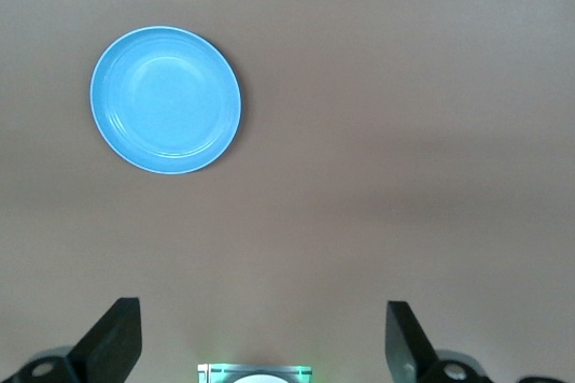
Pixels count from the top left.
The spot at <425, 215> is 0.0 inches above the tabletop.
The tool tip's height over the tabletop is 17.2 inches.
